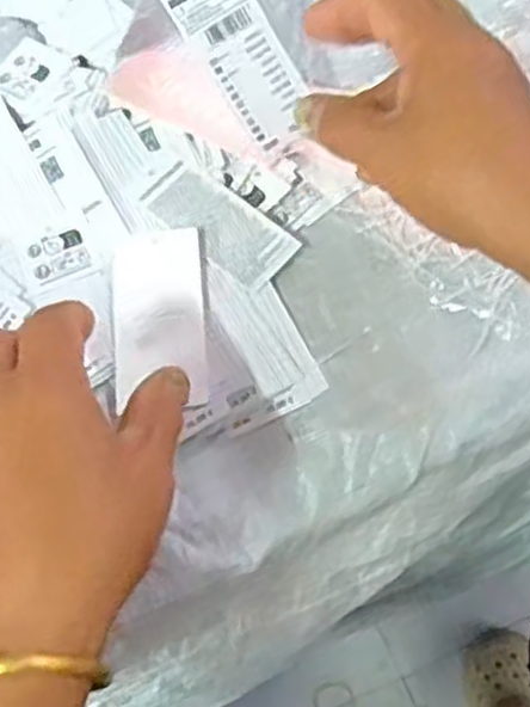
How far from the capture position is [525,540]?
72.3 centimetres

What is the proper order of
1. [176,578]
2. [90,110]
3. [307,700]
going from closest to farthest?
[176,578] < [90,110] < [307,700]

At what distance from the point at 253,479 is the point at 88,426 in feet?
0.38

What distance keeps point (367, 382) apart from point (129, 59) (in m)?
0.23

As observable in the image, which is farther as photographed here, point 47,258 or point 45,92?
point 45,92

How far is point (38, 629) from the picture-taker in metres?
0.27

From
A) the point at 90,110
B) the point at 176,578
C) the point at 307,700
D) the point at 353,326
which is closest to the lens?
the point at 176,578

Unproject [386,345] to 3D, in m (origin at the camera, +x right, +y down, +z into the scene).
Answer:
(0.060, -0.004, 0.425)

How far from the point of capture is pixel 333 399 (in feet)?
1.36

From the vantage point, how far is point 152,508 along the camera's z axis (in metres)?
0.31

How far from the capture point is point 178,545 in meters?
0.39

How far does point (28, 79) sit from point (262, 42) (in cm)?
14.8

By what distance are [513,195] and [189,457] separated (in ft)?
0.62

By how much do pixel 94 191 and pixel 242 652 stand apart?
0.27m

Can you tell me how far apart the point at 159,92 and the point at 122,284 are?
12.2 centimetres

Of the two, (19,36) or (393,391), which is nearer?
(393,391)

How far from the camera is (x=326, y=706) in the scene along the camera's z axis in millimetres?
842

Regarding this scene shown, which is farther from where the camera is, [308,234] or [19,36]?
[19,36]

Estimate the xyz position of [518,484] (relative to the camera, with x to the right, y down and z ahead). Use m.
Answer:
(0.187, 0.096, 0.627)

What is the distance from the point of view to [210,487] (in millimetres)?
401

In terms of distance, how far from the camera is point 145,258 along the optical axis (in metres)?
0.44

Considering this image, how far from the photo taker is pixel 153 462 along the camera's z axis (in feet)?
1.05

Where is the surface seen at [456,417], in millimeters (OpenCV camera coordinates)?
(92, 31, 412)
